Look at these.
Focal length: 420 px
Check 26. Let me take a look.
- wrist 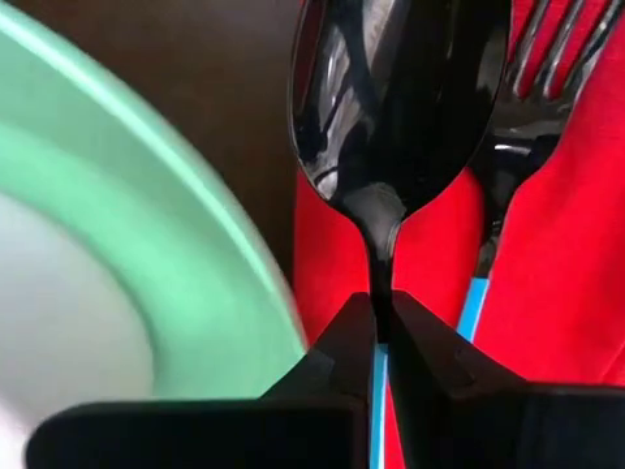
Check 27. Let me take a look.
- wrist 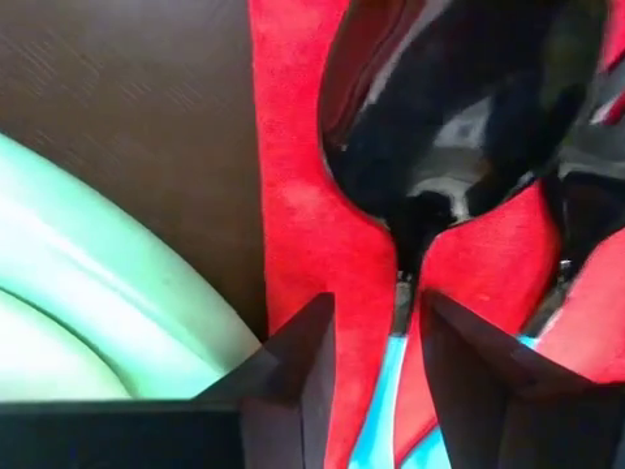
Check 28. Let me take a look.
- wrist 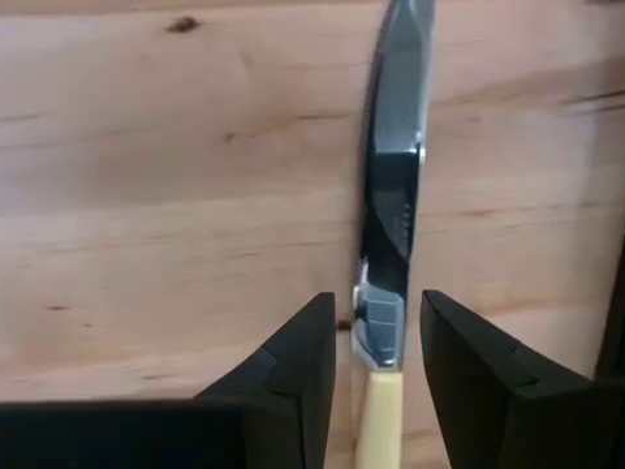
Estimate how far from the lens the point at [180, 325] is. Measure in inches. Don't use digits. Five inches.
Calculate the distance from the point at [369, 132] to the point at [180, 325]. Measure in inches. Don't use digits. Three inches.
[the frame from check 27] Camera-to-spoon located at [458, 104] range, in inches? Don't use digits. Three inches.
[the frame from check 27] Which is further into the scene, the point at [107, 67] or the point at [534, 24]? The point at [107, 67].
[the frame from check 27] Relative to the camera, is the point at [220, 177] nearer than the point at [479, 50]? Nope.
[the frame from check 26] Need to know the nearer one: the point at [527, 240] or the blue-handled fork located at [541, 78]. The blue-handled fork located at [541, 78].
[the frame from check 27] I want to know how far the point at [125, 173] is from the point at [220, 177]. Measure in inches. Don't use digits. One inch.
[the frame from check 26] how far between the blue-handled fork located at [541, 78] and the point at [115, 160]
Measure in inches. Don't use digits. Five inches.
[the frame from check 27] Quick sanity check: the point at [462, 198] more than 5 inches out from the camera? Nope.
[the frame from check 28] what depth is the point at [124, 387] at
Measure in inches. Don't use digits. Five inches.
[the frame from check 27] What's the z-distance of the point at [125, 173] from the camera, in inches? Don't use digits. Five inches.
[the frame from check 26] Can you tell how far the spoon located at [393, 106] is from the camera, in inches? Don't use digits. Three inches.
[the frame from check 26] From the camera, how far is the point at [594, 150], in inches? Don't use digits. Four inches.
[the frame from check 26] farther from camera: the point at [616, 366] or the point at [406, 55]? The point at [616, 366].
